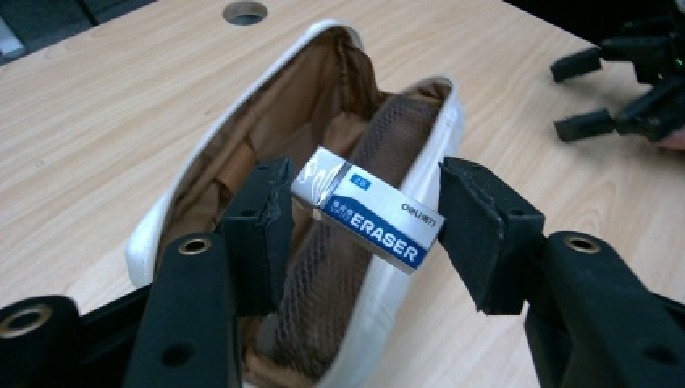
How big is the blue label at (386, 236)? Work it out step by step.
Physical size ≈ 2.7 cm
Edges: (330, 200), (421, 259)
Size in pixels = √((421 - 330)² + (259 - 200)²) = 108 px
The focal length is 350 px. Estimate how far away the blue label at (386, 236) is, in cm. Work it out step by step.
Distance = focal length × physical size / size in pixels = 350 × 2.7 / 108 = 8.8 cm
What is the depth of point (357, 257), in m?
0.192
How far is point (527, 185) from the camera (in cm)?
29.1
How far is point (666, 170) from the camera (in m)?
0.310
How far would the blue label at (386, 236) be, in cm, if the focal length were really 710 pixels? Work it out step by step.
Distance = focal length × physical size / size in pixels = 710 × 2.7 / 108 = 17.8 cm
